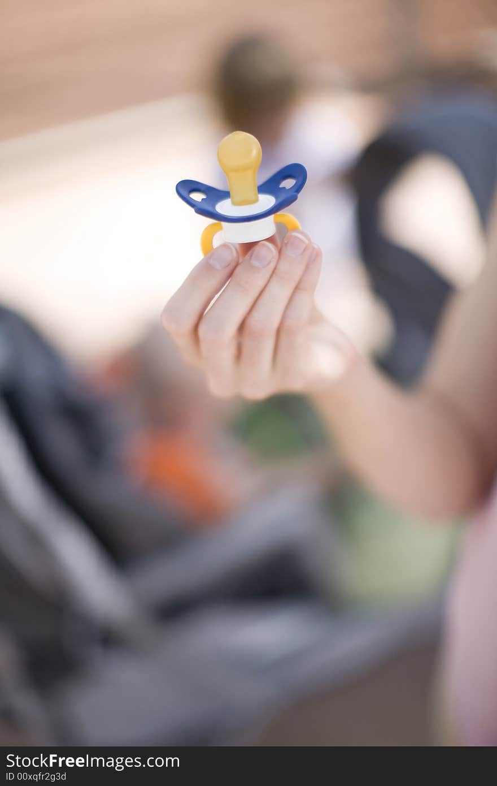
true width of the pacifier ... 3.7 cm
distance the pacifier located at (243, 194) to the blue pacifier shield located at (264, 189) ... 1.3 cm
the blue pacifier shield long side ... 4.1 cm
the blue pacifier shield camera distance ... 35.9 cm
